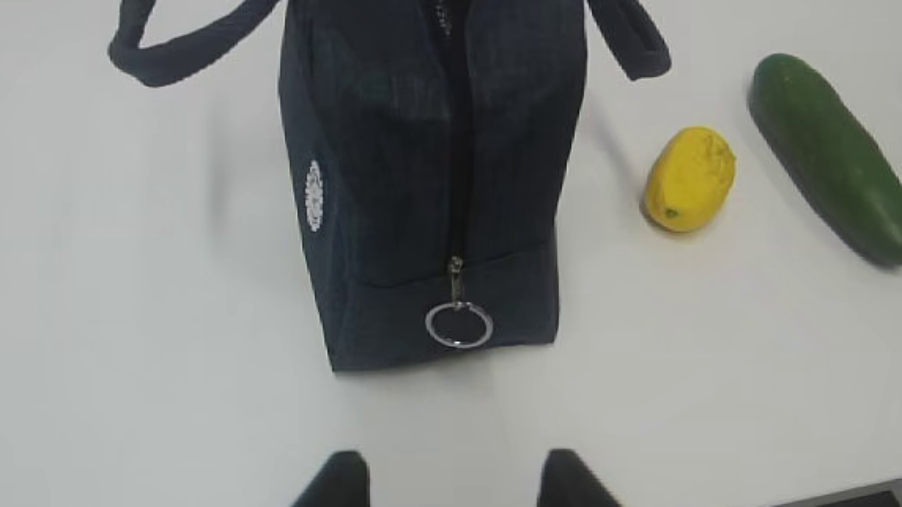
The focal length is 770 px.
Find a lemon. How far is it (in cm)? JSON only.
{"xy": [690, 181], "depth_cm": 48.3}
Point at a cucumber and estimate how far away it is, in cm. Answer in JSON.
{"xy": [836, 158], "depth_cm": 50.2}
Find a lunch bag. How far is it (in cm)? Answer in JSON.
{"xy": [432, 139], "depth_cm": 30.7}
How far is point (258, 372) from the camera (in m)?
0.44
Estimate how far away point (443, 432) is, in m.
0.42
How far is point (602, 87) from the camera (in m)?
0.58
